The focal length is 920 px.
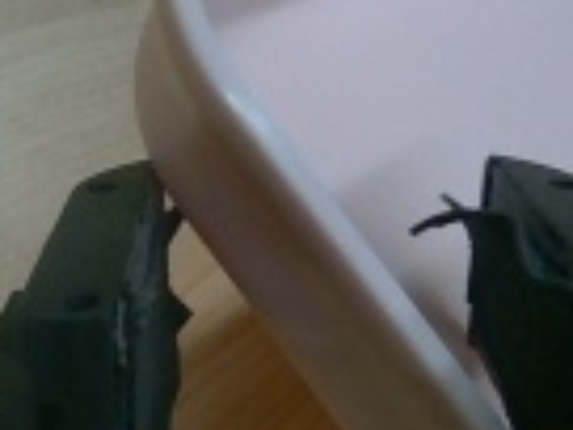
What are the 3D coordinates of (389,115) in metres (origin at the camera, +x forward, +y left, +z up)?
(0.159, -0.018, 0.017)

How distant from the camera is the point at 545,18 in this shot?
187mm

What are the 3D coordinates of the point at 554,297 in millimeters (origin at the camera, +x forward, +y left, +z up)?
(89, -26, -8)

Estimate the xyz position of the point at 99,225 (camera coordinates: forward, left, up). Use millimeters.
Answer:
(94, 19, -1)

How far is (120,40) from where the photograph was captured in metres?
0.213

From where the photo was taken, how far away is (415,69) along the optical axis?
0.548 ft

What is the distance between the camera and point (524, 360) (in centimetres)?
9.7

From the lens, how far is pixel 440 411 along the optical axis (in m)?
0.087

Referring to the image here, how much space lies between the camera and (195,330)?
193 millimetres

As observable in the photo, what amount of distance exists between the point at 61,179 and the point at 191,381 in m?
0.050

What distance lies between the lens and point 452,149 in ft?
0.531

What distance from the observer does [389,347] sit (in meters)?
0.088

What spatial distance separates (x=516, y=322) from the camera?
0.099 m
